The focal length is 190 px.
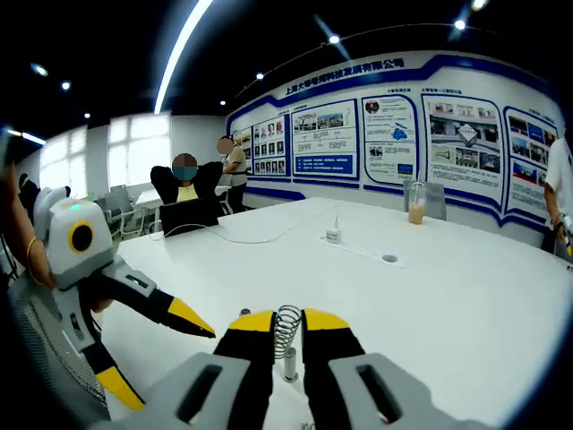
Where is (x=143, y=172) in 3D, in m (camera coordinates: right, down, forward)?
(-3.411, -1.147, 3.325)

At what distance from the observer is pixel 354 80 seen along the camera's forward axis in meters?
1.795

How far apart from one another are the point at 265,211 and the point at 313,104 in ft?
7.427

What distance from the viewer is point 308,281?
13.67 inches

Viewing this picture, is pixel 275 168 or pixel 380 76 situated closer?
pixel 380 76

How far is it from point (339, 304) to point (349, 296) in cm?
2.9

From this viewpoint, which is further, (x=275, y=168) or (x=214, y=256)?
(x=275, y=168)

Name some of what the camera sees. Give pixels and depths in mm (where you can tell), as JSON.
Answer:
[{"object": "spring", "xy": [286, 328]}, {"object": "cup", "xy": [416, 203], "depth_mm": 650}, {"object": "pin", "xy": [288, 364], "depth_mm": 142}]

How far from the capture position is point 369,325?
0.225m

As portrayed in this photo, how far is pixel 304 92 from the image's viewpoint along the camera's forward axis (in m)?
2.411

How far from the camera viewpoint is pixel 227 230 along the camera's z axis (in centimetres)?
64.7

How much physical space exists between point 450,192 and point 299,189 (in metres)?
2.228

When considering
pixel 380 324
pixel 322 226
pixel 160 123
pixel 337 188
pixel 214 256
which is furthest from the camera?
pixel 160 123

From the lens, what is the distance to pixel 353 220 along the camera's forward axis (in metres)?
0.726

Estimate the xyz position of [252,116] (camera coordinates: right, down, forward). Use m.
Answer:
(-0.769, -2.212, 3.461)

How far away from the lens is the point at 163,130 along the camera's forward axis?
3.396m

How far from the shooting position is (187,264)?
0.402m

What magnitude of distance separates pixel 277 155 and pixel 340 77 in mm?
1751
